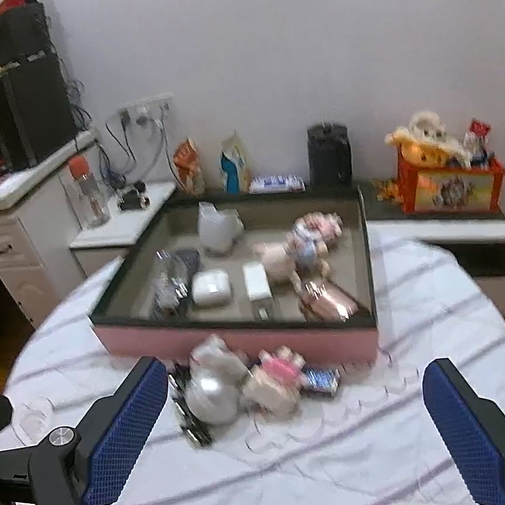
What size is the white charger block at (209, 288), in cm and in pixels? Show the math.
Real size ~ 4.3 cm
Edges: (192, 291), (230, 285)
Size in the image = sqrt((230 - 192)**2 + (291 - 285)**2) = 38 px
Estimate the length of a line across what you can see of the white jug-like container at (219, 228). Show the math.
Real size ~ 5.9 cm
Edges: (198, 227), (243, 231)
Size in the image = sqrt((243 - 198)**2 + (231 - 227)**2) = 45 px
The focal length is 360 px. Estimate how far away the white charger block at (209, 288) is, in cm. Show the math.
Depth = focal length * real size / size in the image = 360 * 4.3 / 38 = 40.7 cm
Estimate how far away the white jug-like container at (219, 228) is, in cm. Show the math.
Depth = focal length * real size / size in the image = 360 * 5.9 / 45 = 47.2 cm
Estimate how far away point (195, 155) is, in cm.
123.0
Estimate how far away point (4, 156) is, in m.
0.91
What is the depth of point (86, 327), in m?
0.38
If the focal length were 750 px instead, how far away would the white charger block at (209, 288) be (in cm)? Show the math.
Depth = focal length * real size / size in the image = 750 * 4.3 / 38 = 84.9 cm
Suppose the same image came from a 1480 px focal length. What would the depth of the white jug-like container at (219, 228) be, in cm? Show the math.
Depth = focal length * real size / size in the image = 1480 * 5.9 / 45 = 194.0 cm
